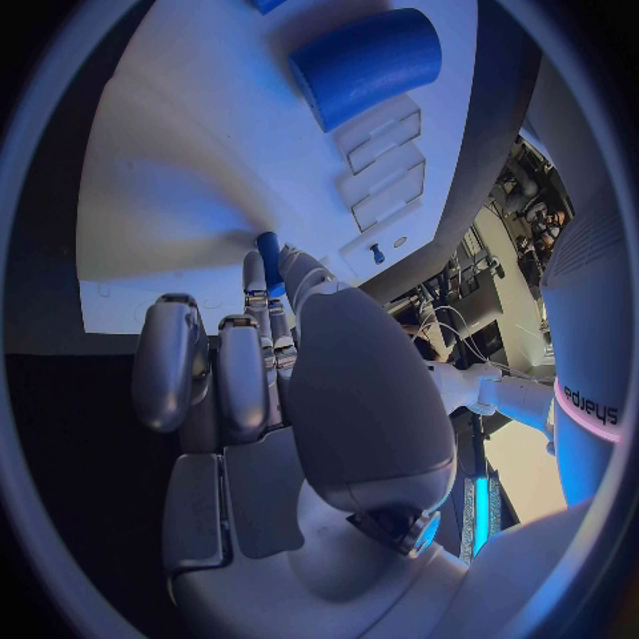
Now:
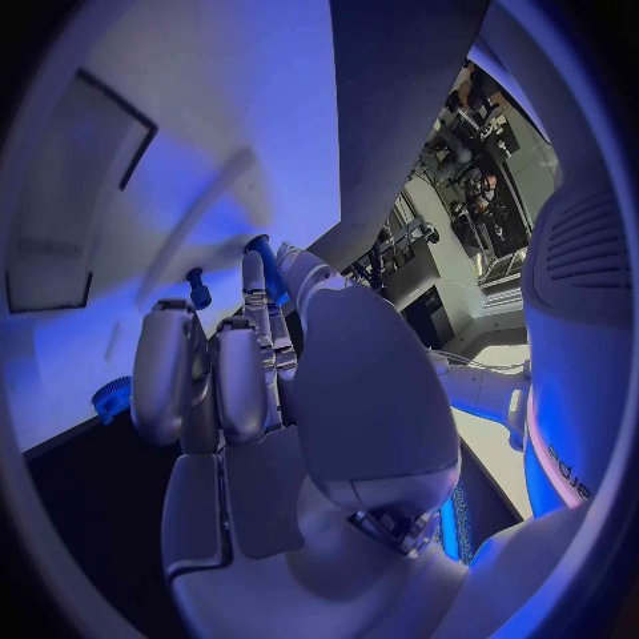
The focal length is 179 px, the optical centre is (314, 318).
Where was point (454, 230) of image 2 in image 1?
[520, 267]
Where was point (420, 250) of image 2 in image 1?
[484, 283]
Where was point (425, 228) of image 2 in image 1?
[490, 260]
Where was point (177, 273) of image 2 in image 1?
[370, 242]
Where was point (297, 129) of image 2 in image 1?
[434, 193]
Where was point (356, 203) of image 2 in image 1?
[443, 230]
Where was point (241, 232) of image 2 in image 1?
[399, 233]
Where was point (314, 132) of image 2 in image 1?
[439, 195]
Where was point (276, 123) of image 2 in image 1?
[430, 191]
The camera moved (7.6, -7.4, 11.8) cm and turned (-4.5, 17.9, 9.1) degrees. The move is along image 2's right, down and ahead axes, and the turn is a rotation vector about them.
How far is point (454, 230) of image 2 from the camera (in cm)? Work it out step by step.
Same point in image 1: (520, 267)
Lens distortion: too large to triangulate
Estimated depth ≈ 233.3 cm
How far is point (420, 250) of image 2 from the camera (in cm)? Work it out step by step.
Same point in image 1: (484, 283)
Lens distortion: too large to triangulate
Estimated depth ≈ 130.0 cm
